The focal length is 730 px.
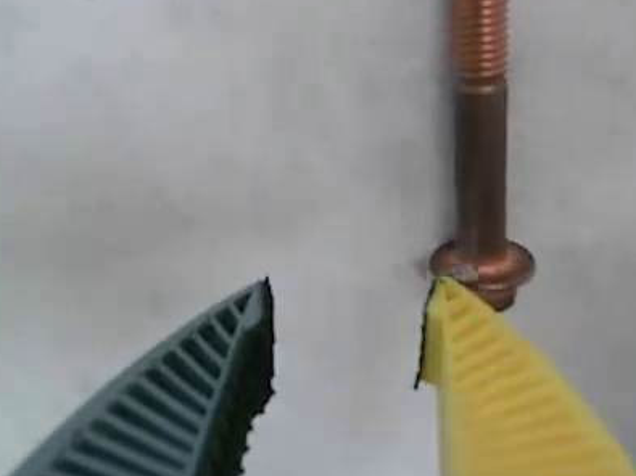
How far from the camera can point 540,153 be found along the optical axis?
0.148m

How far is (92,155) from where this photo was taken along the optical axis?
0.148 m

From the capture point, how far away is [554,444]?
91 millimetres

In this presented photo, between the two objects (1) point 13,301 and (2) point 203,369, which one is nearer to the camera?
(2) point 203,369

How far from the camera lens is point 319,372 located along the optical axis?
0.173 m

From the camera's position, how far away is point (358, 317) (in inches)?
6.55

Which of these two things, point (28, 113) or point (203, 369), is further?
point (28, 113)

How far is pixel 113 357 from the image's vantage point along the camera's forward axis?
6.74 inches

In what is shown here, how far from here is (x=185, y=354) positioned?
0.109m

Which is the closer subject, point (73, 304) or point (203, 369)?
point (203, 369)

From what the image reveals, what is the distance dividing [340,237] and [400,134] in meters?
0.026

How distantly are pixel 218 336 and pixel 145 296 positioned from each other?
2.15 inches

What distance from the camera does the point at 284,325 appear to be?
16.7 centimetres

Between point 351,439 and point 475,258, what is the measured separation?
0.062m

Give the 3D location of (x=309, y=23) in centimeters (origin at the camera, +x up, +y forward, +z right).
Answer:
(4.1, 13.6, -0.2)

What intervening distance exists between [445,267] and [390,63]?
4.4 centimetres

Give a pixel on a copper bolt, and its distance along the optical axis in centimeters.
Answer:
(482, 106), 13.3 centimeters

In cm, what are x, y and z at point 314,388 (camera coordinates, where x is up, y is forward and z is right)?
(-3.6, 17.5, -0.1)
